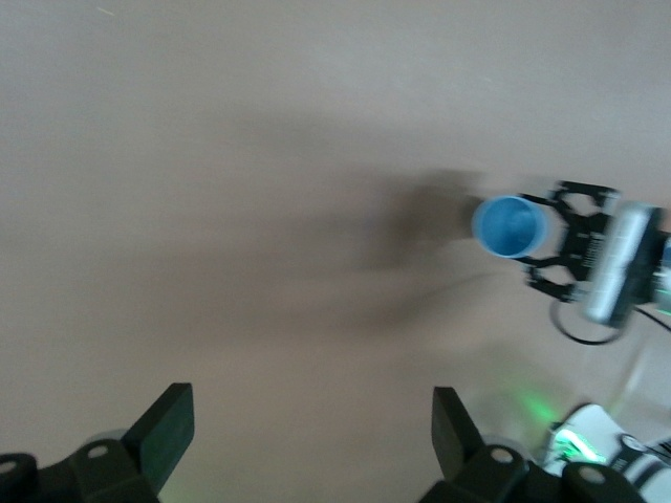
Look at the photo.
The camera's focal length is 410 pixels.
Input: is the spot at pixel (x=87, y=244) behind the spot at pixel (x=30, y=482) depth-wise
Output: Yes.
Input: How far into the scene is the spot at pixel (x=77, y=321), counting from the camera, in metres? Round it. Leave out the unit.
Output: 0.43
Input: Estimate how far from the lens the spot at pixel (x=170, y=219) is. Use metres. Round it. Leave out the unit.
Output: 0.43
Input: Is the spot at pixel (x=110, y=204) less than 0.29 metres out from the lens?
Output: No.
